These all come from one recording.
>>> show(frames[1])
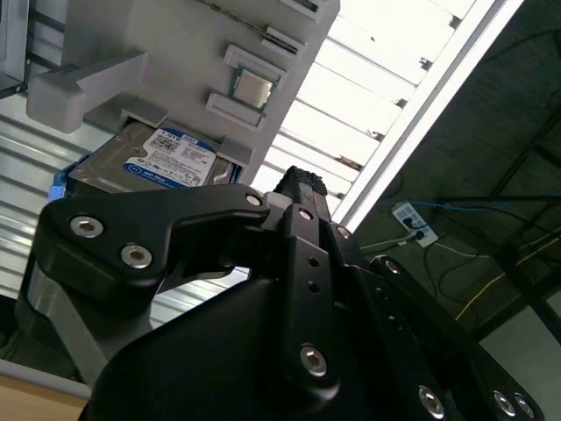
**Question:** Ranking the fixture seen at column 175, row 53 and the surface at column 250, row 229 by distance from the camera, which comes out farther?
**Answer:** fixture seen at column 175, row 53

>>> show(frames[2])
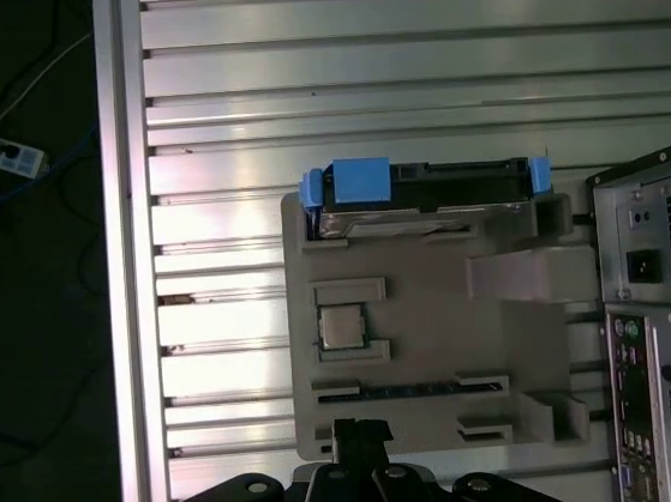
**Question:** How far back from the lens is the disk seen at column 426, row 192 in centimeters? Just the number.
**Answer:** 23

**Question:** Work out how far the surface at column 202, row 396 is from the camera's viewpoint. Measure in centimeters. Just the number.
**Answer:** 37

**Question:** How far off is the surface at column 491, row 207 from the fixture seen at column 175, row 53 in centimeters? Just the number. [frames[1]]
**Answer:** 133

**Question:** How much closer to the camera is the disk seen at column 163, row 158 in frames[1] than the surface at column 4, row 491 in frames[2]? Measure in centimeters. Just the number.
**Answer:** 84

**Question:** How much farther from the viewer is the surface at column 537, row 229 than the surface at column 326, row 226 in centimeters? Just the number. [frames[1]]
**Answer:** 124

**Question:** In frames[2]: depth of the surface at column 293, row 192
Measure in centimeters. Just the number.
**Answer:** 38

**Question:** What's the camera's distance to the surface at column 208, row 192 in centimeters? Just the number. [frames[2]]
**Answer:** 38

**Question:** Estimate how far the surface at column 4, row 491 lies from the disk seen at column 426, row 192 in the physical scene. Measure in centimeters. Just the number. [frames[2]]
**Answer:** 140

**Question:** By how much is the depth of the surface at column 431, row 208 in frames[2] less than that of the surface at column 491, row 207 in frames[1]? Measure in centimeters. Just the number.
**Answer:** 107

